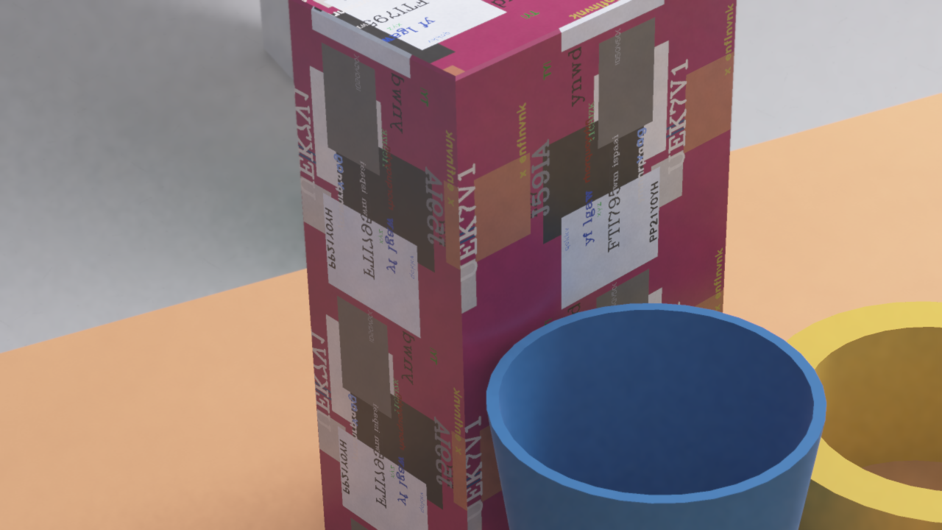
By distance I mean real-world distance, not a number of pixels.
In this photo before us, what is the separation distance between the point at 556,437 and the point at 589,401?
1.3cm

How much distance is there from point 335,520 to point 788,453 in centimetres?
14.2

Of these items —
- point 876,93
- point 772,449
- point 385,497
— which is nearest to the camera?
point 772,449

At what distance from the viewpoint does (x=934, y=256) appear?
795mm

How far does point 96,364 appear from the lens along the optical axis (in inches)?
29.61

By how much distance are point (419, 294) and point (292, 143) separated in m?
1.660

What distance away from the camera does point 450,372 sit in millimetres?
594

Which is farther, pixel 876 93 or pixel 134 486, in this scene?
pixel 876 93

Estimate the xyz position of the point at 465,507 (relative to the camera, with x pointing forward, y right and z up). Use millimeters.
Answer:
(614, -1, -63)

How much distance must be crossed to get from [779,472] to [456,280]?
9.2 centimetres

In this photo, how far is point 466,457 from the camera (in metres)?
0.604

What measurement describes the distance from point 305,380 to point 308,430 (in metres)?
0.027

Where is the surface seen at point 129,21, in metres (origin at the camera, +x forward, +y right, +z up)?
(2.461, -0.356, 0.253)

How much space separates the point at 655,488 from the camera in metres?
0.629

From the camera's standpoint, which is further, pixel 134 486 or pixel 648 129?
pixel 134 486

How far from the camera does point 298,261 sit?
81.28 inches

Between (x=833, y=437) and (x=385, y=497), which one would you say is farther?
(x=833, y=437)

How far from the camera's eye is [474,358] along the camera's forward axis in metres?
0.591

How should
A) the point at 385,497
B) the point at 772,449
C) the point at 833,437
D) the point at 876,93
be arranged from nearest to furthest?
1. the point at 772,449
2. the point at 385,497
3. the point at 833,437
4. the point at 876,93

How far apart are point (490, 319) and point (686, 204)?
7.2cm

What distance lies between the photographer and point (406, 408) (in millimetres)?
616

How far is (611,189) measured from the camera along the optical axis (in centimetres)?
60.3

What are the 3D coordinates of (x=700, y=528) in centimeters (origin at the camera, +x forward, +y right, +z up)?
(54.7, 5.3, -6.1)
